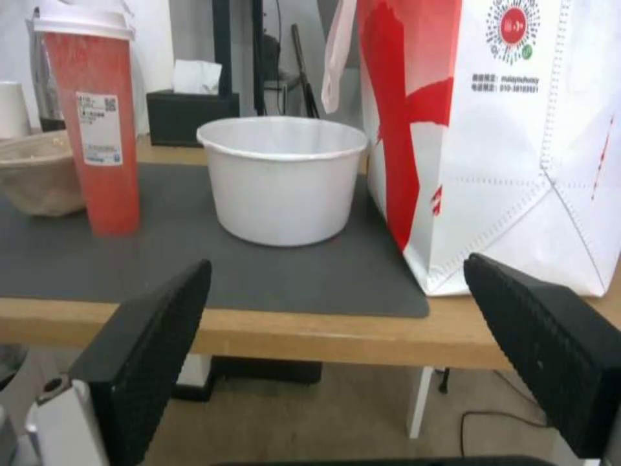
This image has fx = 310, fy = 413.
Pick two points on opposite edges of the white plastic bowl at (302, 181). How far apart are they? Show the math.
Physical span ≈ 18.2 cm
Edge pixels: (211, 181), (355, 181)
Span in the image = 355 - 211 = 144 px
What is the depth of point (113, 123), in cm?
35.3
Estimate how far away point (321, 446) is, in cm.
114.2
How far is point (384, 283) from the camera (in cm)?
33.6
